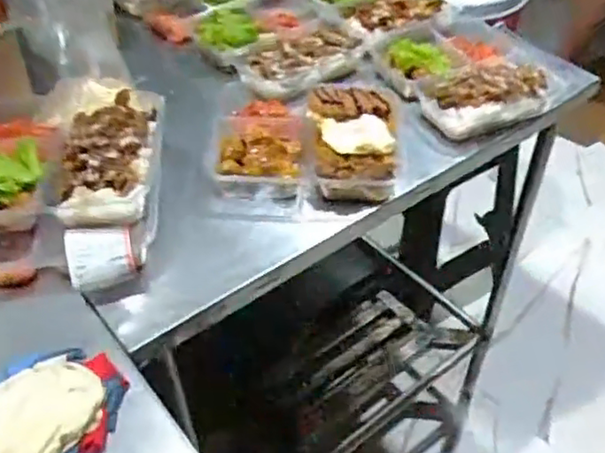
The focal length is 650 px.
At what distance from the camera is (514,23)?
44.52 inches

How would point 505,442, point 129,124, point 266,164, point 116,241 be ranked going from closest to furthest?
point 116,241 < point 129,124 < point 266,164 < point 505,442

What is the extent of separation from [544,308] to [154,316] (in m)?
1.305

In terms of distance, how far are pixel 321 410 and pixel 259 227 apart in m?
0.704

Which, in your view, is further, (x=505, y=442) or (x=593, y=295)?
(x=593, y=295)

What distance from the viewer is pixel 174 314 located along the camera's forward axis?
0.607 m

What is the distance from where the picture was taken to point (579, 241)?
5.741ft

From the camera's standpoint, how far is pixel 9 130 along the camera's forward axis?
67.0cm

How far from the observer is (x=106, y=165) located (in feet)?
1.993

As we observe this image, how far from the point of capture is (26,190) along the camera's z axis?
0.592m

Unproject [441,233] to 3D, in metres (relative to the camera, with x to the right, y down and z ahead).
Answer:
(0.346, 0.017, 1.614)

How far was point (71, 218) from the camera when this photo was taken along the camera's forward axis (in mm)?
580

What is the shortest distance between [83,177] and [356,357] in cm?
79.5

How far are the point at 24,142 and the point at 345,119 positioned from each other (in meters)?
0.334

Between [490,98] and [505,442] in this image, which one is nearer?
[490,98]

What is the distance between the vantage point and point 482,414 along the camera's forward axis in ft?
4.658

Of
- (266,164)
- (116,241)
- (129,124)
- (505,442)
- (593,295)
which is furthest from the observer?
(593,295)

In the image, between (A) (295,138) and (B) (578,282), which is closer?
(A) (295,138)

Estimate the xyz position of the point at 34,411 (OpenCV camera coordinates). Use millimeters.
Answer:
(-207, 144, 504)

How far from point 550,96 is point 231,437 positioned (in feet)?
2.703

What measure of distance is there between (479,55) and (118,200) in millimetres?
543

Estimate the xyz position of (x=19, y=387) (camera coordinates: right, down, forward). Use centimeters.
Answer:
(-22.7, 13.0, 52.2)

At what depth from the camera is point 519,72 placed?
0.807 m
